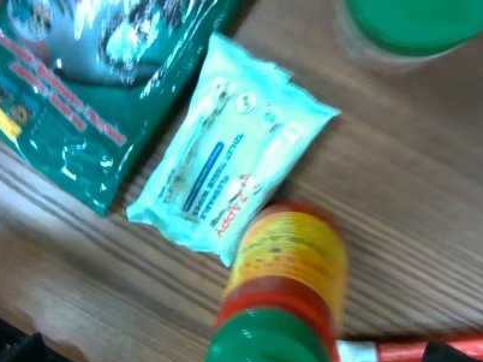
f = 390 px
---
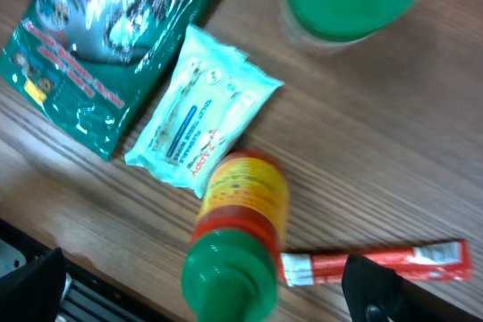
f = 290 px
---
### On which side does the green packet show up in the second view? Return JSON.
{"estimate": "left"}

